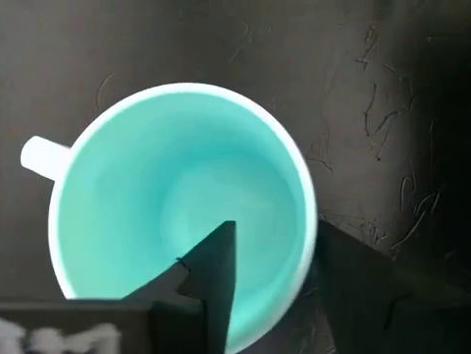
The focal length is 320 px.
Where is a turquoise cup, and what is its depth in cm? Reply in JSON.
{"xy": [184, 162], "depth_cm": 15.3}
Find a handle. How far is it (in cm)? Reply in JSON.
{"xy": [45, 155], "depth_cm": 12.5}
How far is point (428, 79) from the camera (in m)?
0.182
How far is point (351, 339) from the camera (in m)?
0.075
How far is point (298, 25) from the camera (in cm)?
20.1
